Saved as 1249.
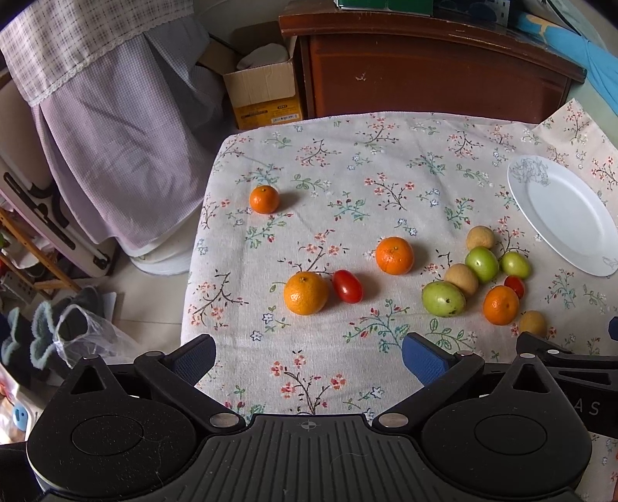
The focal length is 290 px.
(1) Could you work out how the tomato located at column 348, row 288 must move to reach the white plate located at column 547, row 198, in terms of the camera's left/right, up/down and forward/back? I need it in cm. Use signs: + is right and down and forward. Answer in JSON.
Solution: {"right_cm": 28.3, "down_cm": -10.7, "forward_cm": 5.2}
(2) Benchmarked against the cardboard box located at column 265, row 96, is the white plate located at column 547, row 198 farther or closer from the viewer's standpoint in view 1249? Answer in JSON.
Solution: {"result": "closer"}
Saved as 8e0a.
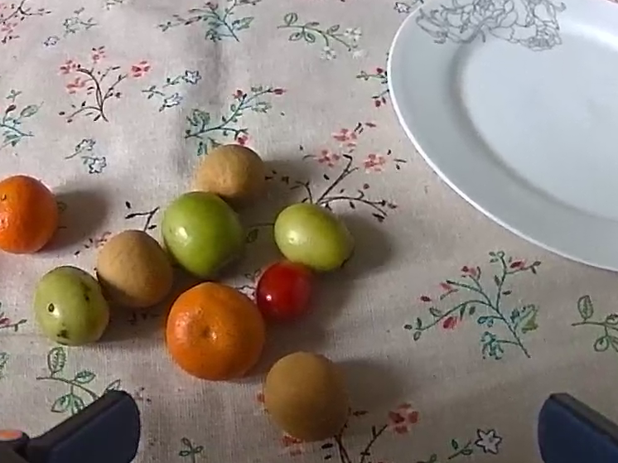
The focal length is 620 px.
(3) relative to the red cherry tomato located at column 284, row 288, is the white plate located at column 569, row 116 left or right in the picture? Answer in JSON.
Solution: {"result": "right"}
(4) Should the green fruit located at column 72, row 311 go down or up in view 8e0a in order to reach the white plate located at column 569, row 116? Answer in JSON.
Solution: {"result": "up"}
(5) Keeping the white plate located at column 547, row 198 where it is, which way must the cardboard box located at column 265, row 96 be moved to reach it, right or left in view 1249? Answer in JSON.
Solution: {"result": "right"}
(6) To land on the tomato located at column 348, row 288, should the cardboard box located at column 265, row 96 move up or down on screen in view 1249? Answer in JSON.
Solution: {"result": "down"}
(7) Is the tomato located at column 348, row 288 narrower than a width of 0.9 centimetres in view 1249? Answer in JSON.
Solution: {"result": false}
